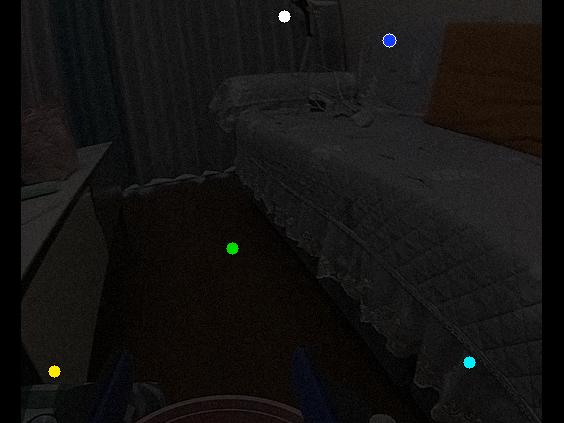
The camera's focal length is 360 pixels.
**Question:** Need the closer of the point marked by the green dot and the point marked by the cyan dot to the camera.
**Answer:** The point marked by the cyan dot

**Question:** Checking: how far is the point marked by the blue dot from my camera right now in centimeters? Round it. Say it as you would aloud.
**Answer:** One hundred fifty-one centimetres

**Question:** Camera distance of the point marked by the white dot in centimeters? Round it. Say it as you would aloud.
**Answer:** Two hundred six centimetres

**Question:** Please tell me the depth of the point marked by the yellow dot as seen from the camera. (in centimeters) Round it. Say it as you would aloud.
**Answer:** Thirty-five centimetres

